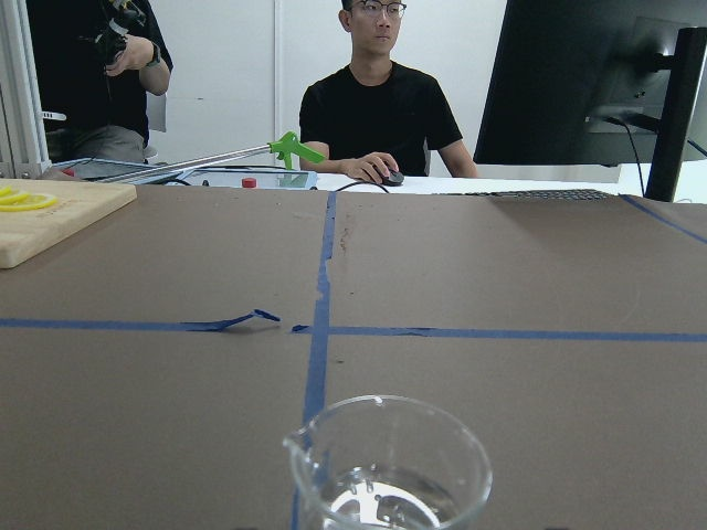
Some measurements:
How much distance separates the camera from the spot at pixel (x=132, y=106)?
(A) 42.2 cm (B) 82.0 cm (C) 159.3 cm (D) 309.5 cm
(C)
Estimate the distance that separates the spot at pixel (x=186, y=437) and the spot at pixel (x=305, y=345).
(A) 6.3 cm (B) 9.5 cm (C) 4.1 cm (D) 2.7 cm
(B)
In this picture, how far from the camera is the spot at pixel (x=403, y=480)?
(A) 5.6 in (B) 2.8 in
(A)
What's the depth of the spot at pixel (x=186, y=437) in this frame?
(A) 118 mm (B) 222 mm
(B)
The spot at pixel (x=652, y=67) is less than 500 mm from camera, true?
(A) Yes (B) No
(B)
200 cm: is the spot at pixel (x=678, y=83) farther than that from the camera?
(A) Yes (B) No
(B)
